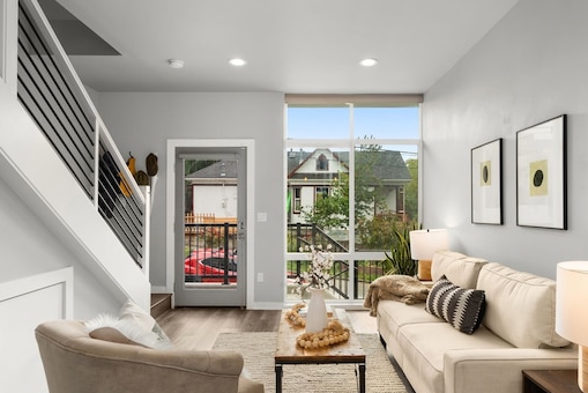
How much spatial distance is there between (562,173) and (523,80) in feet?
2.53

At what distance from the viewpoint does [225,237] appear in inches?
197

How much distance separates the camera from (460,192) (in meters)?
3.82

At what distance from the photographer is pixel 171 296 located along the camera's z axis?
4.87 meters

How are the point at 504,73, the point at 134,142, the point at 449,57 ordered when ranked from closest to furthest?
the point at 504,73, the point at 449,57, the point at 134,142

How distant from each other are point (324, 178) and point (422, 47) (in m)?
2.01

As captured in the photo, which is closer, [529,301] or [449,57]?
[529,301]

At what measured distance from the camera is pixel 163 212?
4942mm

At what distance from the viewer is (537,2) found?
2496 millimetres

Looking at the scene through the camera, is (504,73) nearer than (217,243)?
Yes

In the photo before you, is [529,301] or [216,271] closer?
[529,301]

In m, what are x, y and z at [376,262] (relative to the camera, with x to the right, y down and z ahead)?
(1.01, 0.82, 5.01)

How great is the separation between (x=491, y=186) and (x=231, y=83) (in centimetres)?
289

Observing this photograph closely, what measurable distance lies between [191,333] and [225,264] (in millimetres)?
1140

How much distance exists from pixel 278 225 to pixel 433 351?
9.35ft

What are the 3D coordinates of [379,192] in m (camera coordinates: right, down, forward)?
(1.06, -0.05, 5.06)

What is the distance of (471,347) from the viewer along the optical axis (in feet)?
7.44

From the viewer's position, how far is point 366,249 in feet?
16.5

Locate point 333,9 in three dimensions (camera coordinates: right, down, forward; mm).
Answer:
(274, -1291, 2855)

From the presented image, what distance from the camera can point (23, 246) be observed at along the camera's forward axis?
7.86 ft

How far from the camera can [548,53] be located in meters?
2.41

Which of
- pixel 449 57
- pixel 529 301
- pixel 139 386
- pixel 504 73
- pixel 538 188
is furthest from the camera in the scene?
pixel 449 57

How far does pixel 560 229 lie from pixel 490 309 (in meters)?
0.64
